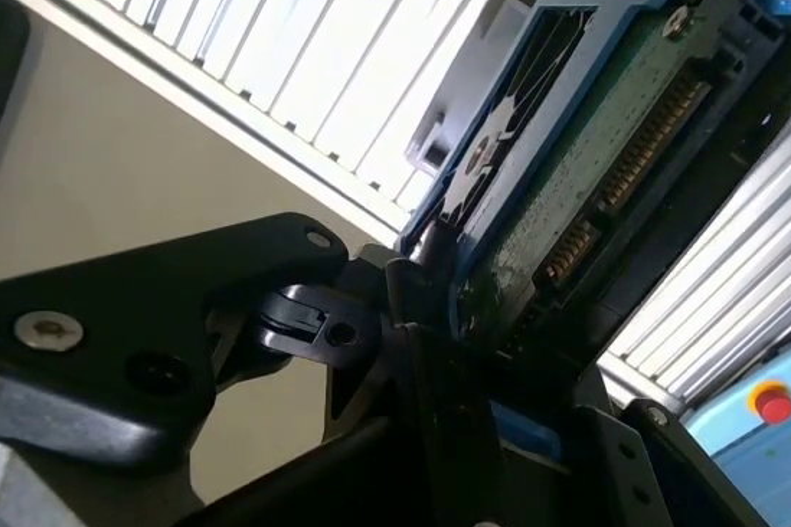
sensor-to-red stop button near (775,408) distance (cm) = 48
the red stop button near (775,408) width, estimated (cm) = 3
